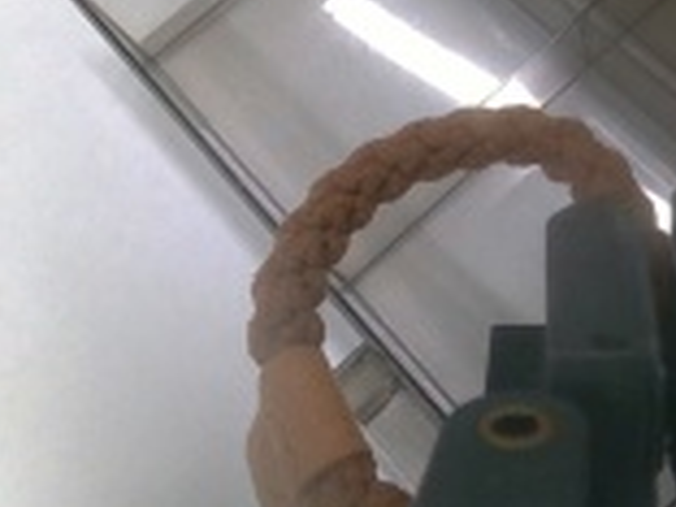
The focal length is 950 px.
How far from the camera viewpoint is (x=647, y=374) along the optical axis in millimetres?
71

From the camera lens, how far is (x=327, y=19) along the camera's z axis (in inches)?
8.17

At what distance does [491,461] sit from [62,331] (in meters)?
0.148

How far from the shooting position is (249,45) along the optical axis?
211mm

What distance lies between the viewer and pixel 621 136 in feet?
0.573

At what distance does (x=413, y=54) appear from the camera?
19.7 cm

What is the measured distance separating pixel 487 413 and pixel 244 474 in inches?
4.42

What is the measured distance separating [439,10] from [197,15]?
0.181 feet

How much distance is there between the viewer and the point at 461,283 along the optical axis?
0.577 ft

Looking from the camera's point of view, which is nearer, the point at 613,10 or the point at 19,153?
the point at 613,10

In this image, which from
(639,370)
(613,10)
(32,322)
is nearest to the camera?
(639,370)

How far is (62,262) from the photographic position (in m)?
0.206

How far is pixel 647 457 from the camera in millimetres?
72

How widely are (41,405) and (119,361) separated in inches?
0.64

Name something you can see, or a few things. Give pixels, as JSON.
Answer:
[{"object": "brown braided ring", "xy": [392, 166]}]

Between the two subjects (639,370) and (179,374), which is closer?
(639,370)

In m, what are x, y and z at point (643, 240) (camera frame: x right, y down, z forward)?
(0.030, -0.001, 0.090)

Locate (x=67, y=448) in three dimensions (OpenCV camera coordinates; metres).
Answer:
(-0.048, 0.036, 0.190)
